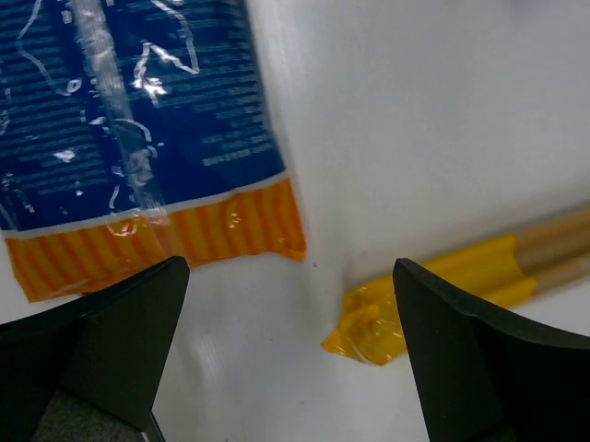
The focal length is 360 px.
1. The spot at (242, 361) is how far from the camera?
approximately 28.8 centimeters
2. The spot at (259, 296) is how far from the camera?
approximately 27.5 centimeters
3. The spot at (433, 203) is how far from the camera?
approximately 27.0 centimeters
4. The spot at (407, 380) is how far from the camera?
approximately 31.1 centimeters
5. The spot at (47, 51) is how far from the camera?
approximately 17.2 centimeters
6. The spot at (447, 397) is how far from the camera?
approximately 9.4 centimeters
